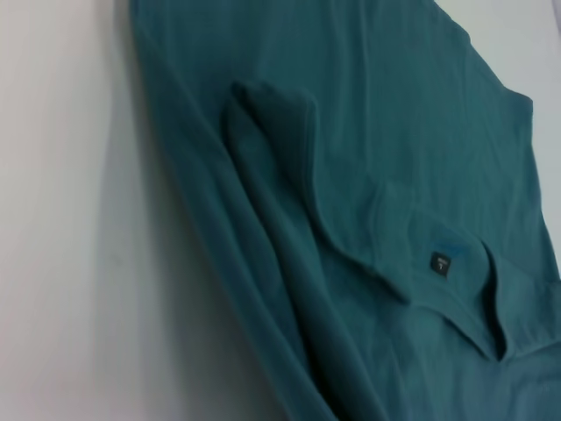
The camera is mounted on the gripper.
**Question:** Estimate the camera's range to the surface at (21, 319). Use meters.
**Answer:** 0.167 m

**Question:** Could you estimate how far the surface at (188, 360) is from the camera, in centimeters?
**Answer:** 20.7 cm

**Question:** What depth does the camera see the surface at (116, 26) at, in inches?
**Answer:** 8.8 in

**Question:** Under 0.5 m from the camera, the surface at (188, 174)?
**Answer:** Yep

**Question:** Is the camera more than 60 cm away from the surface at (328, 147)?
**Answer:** Nope

